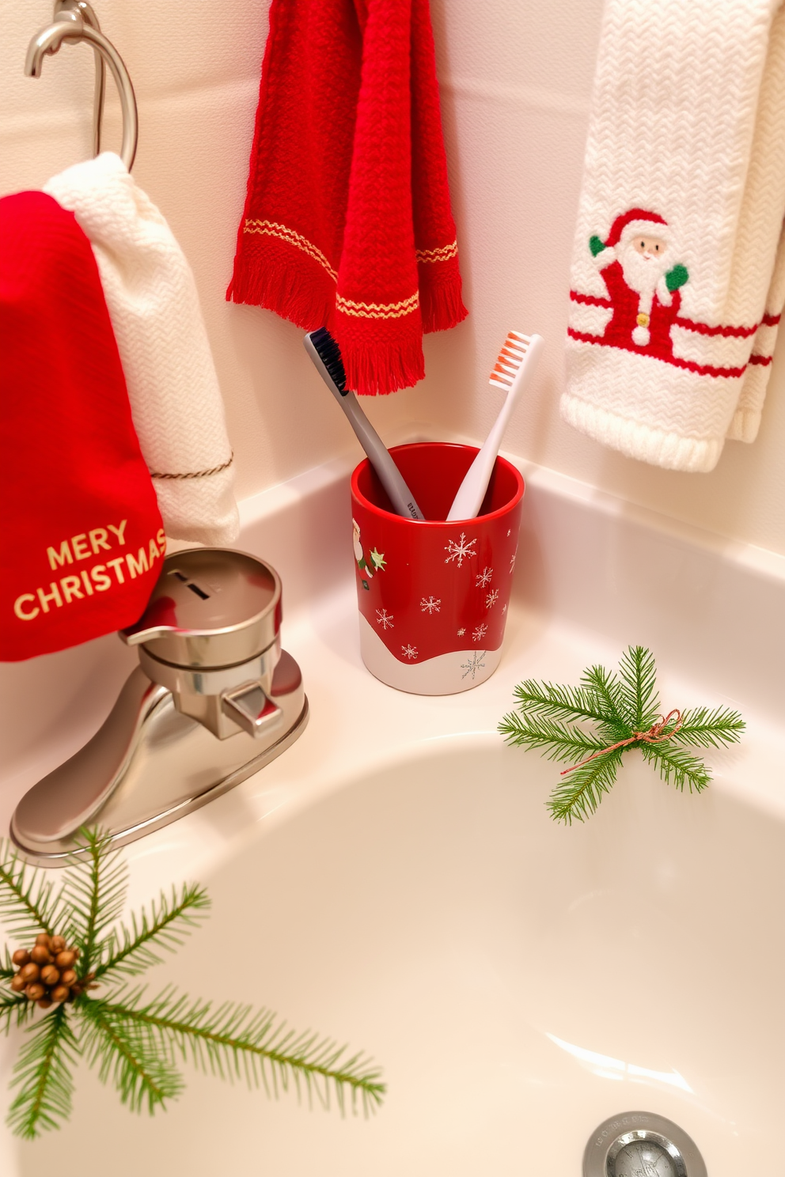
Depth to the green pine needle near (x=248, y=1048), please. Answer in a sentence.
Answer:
The green pine needle near (x=248, y=1048) lies at roughly 49.1 cm from the camera.
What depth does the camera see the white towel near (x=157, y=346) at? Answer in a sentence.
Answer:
The depth at the white towel near (x=157, y=346) is 53.2 cm.
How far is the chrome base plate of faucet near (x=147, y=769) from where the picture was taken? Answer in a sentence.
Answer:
The chrome base plate of faucet near (x=147, y=769) appears at a camera distance of 58.8 cm.
